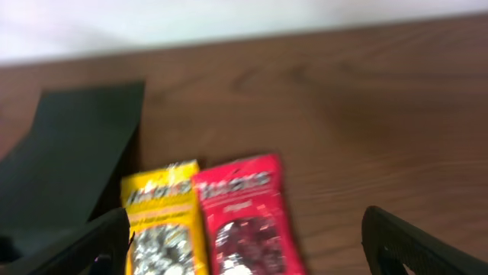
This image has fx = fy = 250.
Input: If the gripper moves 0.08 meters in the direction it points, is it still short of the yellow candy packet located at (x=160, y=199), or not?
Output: yes
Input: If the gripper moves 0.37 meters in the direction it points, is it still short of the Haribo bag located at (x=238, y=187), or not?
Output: no
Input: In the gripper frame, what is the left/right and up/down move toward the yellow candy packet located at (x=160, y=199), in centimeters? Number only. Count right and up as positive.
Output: (-10.9, -14.1)
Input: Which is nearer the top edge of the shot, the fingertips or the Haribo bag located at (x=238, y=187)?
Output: the Haribo bag located at (x=238, y=187)
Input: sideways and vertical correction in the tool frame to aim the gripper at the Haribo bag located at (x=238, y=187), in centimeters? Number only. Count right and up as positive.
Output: (-0.6, -11.8)
